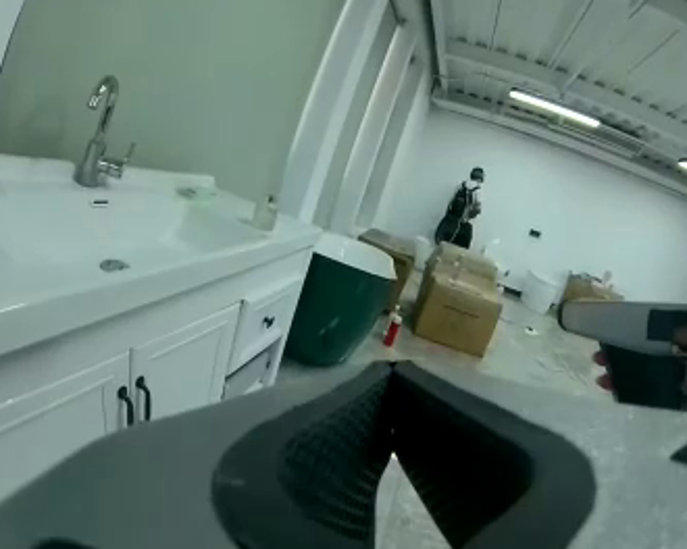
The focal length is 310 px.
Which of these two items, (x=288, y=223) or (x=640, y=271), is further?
(x=640, y=271)

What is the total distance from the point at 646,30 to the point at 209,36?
3160 mm

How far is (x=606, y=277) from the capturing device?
160.94 inches

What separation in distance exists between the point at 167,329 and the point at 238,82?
3.759 ft

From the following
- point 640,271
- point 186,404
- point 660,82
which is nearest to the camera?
point 186,404

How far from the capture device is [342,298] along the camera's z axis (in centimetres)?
136.9

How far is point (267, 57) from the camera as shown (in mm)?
1258

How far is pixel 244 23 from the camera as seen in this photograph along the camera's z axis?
1.03 m

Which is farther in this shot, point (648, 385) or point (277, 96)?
point (277, 96)

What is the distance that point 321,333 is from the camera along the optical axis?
5.008ft

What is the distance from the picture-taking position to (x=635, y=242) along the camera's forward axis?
3.84m

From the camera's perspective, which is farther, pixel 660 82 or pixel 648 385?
pixel 660 82

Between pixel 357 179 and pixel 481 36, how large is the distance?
2.20 metres

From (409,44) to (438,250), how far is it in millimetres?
2033

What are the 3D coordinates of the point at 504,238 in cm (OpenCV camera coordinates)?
(251.4, -50.9, 450.2)

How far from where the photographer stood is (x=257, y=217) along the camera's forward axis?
2.942ft

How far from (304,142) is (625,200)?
200.81 inches

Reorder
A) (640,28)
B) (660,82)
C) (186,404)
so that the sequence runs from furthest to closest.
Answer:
1. (660,82)
2. (640,28)
3. (186,404)

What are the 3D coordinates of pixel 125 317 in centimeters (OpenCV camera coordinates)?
(-32.0, 7.3, 43.4)

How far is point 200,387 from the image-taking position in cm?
71.9

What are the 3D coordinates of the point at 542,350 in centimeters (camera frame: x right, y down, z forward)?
(194.9, 83.5, 281.4)

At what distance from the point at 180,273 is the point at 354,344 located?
4.242 ft

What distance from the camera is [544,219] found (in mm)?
4249
